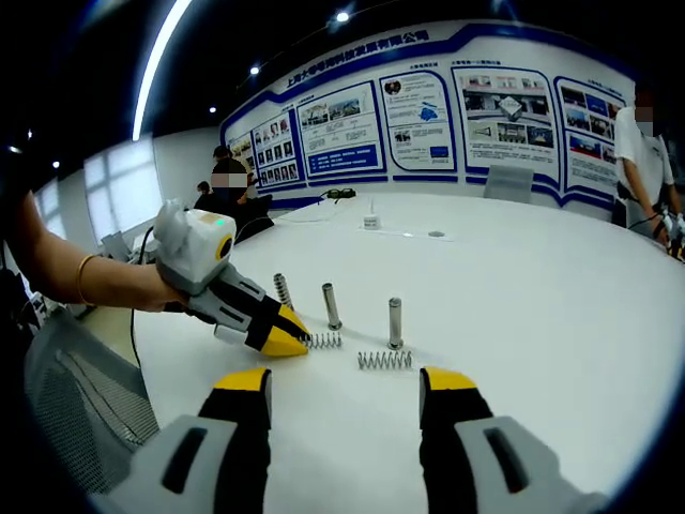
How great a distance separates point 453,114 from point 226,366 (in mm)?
2297

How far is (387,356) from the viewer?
0.210 meters

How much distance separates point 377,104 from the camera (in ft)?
6.253

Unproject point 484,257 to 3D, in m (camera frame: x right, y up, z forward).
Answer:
(0.257, 0.014, 0.363)

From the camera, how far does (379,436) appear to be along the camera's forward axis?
0.134 m

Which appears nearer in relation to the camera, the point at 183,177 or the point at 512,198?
the point at 512,198

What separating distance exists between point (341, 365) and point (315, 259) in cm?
28.1

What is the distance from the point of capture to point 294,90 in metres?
2.327

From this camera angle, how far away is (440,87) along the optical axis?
1.467 metres

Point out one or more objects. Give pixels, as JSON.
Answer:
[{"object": "mesh chair", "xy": [64, 397]}]

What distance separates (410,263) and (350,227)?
28.8 centimetres

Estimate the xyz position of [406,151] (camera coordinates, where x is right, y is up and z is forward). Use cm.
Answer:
(60.4, 114.7, 201.6)

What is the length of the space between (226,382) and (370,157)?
8.347ft

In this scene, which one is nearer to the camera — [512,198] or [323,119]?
[512,198]

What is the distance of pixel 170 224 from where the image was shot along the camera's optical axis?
138mm

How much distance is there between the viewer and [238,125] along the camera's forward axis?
3.275 metres

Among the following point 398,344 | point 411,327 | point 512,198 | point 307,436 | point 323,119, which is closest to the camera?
point 307,436

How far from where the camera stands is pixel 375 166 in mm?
2301
